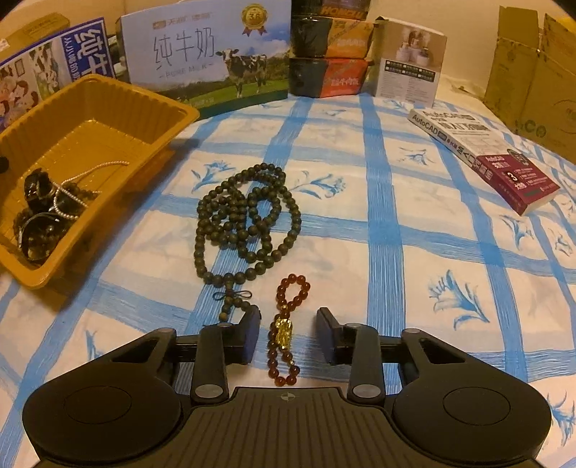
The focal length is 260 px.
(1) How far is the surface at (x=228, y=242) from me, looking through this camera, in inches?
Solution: Roughly 8 inches.
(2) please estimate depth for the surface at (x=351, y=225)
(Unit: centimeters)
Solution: Approximately 22 centimeters.
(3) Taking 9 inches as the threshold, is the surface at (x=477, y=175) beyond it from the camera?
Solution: Yes.
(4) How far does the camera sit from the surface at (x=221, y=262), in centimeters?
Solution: I'd say 19 centimeters.
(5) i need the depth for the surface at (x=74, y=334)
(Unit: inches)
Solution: Approximately 6 inches.
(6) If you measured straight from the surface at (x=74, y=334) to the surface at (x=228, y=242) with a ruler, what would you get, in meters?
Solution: It's about 0.14 meters.
